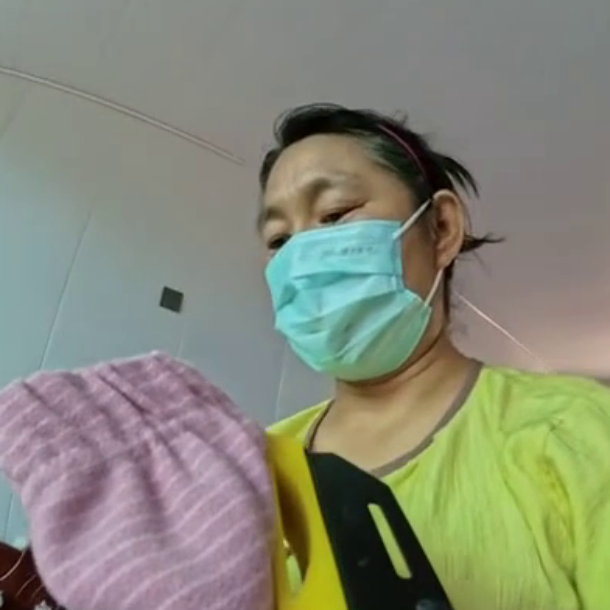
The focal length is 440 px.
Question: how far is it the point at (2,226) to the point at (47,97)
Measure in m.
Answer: approx. 1.03 m

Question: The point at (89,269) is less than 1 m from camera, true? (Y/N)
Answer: N

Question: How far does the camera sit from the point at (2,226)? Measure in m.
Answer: approx. 1.97 m

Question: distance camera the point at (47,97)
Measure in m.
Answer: approx. 2.42 m

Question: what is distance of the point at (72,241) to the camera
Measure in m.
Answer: approx. 2.15 m

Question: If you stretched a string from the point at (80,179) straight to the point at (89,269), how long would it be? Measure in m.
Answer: approx. 0.59 m

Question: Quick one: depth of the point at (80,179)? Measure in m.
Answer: approx. 2.31 m

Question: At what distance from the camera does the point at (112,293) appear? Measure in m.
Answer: approx. 2.16 m

